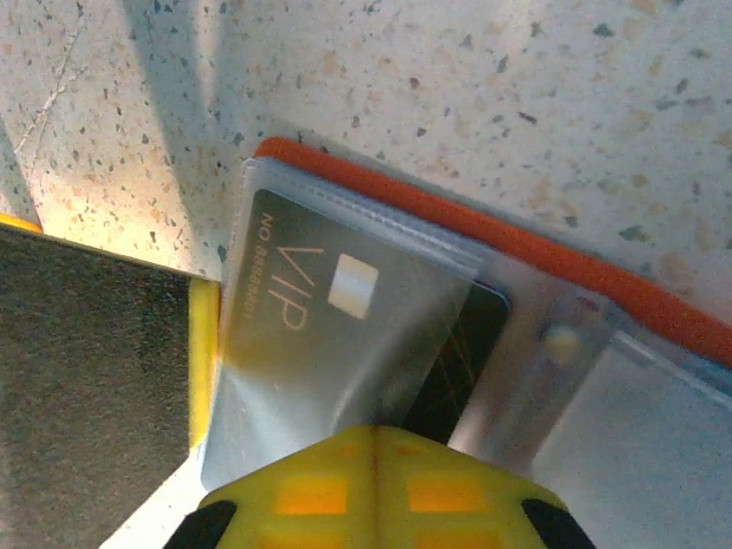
Prompt: What distance separates the dark card marked VIP at pixel (334, 311) from the point at (597, 180)? No need to be exact. Tell me briefly.
Response: It comes to 2 inches.

Prompt: Is the gap between the camera and the point at (449, 73) smaller than 2.5 inches? Return a boolean.
Response: False

Prompt: What distance separates the point at (58, 108) from the card holder at pixel (628, 404)? No need to be exact. Tell me briefly.
Response: About 7 inches.

